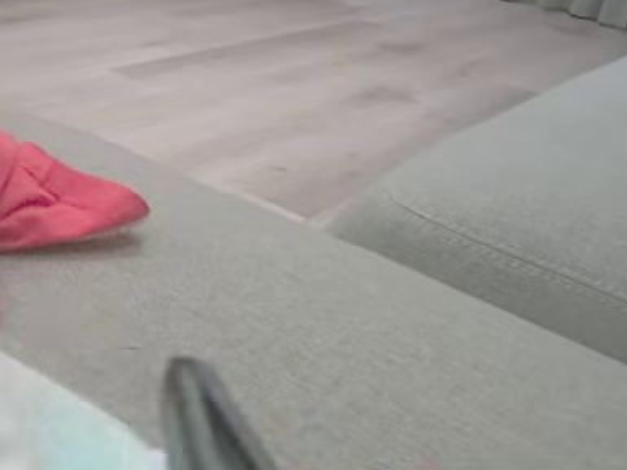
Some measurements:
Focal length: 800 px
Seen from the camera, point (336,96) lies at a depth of 2.051 m.
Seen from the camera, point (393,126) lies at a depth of 1.938 m.
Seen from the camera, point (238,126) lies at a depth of 1.724 m.
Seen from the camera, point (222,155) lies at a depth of 1.569 m.
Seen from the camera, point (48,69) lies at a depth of 1.830 m.
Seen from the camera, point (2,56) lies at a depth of 1.857 m.
